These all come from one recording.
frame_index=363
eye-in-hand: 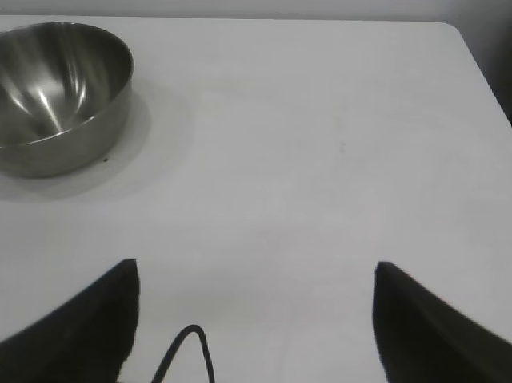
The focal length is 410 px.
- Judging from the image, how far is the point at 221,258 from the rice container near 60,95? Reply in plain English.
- Looks like 303 millimeters.
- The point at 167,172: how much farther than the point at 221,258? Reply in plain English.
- Just about 70 millimeters.
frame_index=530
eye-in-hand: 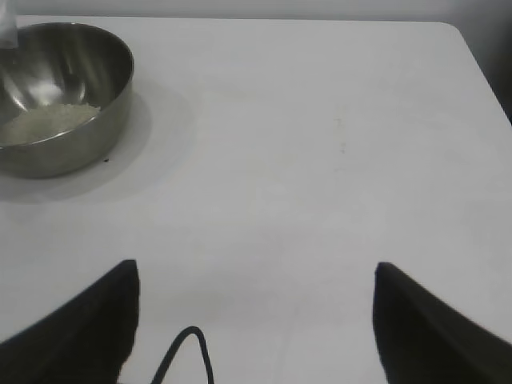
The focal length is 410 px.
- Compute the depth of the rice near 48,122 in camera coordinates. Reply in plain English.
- Around 497 millimeters.
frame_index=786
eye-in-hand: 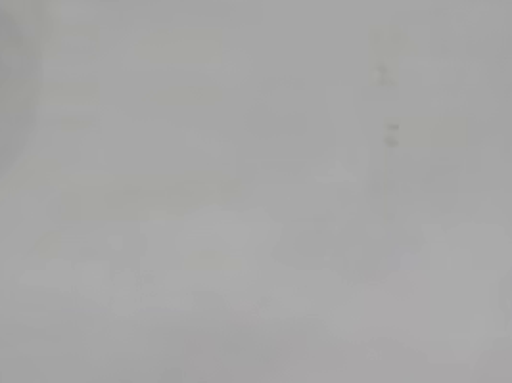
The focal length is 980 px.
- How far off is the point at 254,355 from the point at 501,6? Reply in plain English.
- Roughly 273 millimeters in a straight line.
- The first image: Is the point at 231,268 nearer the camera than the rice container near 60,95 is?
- yes
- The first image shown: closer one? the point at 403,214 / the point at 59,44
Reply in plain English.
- The point at 403,214 sits closer.
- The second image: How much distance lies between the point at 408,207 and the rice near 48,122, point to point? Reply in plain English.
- Straight line: 425 millimeters.
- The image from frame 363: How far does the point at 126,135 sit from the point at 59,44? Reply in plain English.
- Roughly 133 millimeters.
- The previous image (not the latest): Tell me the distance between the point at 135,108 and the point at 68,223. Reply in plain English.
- I'd say 183 millimeters.
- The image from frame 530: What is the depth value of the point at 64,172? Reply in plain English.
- Somewhere near 418 millimeters.
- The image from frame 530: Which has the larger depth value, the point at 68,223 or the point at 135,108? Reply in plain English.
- The point at 135,108, I'd say.
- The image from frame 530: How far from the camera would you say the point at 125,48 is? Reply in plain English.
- The depth is 451 millimeters.
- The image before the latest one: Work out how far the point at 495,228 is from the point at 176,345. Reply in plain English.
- Looks like 322 millimeters.
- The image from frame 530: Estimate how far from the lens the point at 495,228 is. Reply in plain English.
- It's about 410 millimeters away.
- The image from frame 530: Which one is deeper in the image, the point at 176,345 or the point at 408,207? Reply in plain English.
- The point at 408,207 is more distant.
